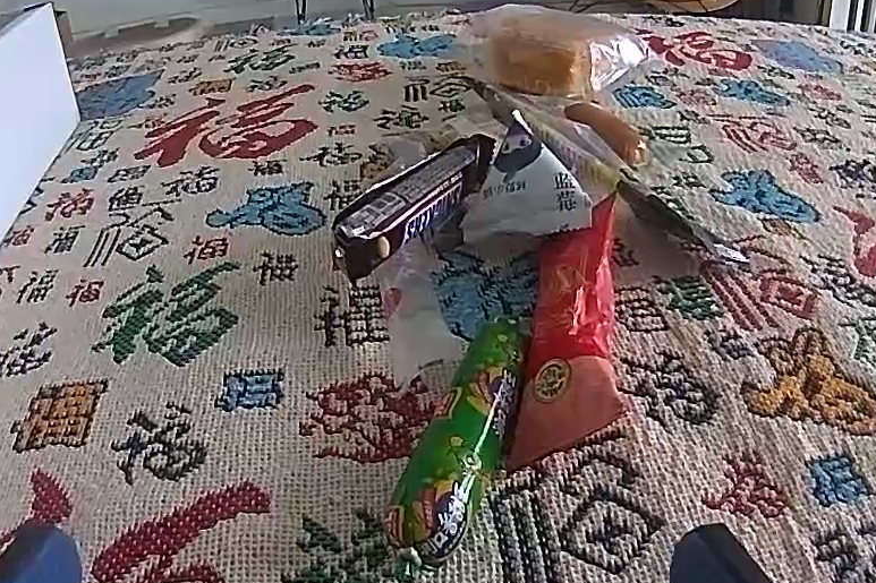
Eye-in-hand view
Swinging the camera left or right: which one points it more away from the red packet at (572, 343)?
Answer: Left
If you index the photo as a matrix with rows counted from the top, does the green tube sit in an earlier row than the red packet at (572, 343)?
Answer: No
